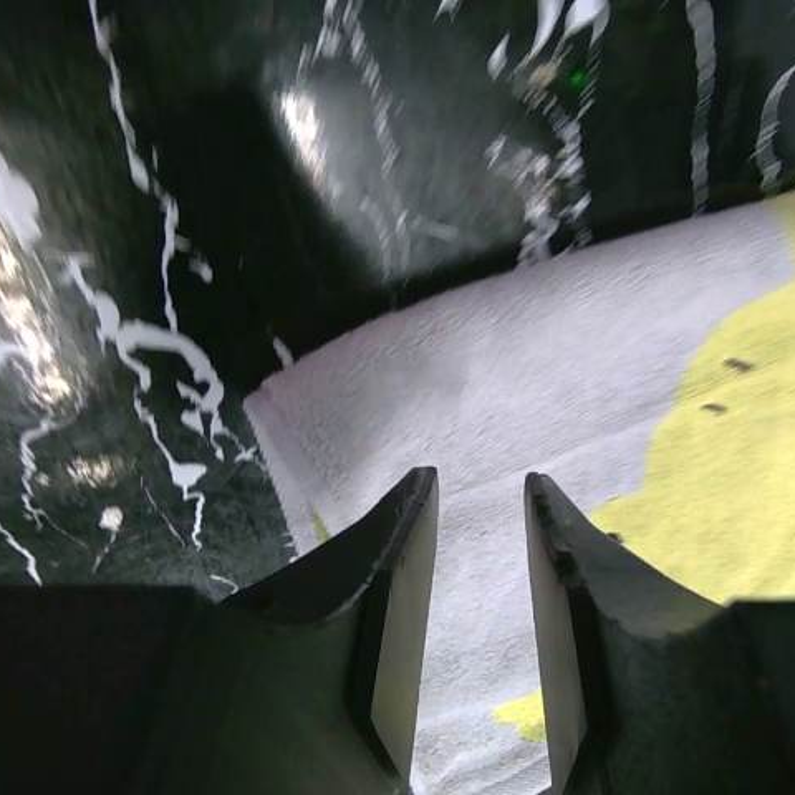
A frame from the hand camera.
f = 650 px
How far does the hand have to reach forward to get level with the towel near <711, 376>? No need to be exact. That'd be 7 centimeters.
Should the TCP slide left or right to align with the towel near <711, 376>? Right, judging by the image.
